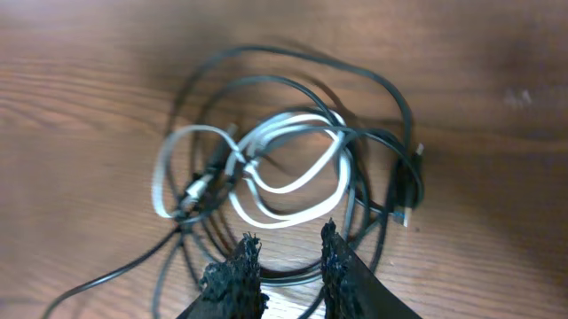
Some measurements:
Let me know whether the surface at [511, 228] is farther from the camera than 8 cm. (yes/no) Yes
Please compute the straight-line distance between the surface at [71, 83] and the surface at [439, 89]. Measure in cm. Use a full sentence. The surface at [71, 83] and the surface at [439, 89] are 40.1 cm apart.
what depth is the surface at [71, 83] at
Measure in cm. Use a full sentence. Along the camera's viewing axis, the surface at [71, 83] is 34.9 cm out.
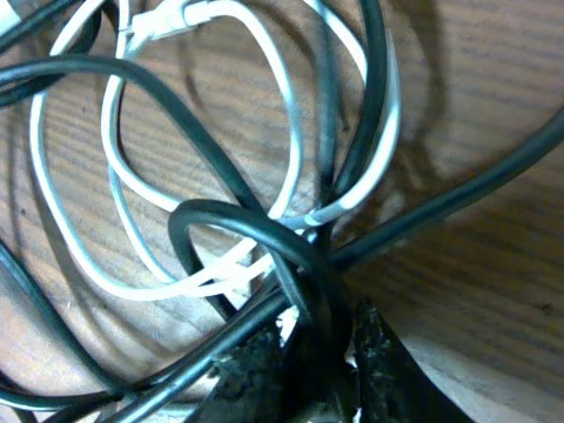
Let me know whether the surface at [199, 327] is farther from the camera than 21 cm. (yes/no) No
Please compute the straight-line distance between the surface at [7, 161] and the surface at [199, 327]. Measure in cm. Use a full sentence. The surface at [7, 161] and the surface at [199, 327] are 10.6 cm apart.
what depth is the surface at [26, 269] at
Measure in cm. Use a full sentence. Along the camera's viewing axis, the surface at [26, 269] is 16.2 cm out.
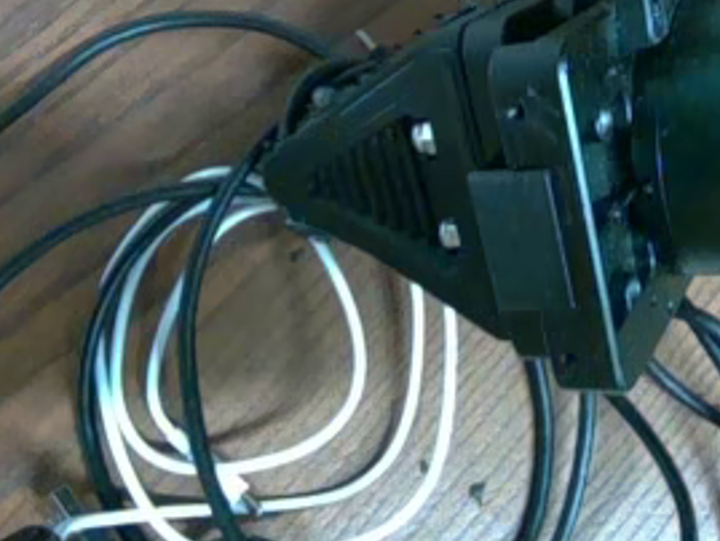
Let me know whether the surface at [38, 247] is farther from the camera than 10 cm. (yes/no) Yes
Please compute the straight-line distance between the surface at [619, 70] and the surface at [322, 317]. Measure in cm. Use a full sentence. The surface at [619, 70] and the surface at [322, 317] are 12.9 cm apart.
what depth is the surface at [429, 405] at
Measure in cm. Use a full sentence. Along the camera's viewing axis, the surface at [429, 405] is 24.8 cm out.
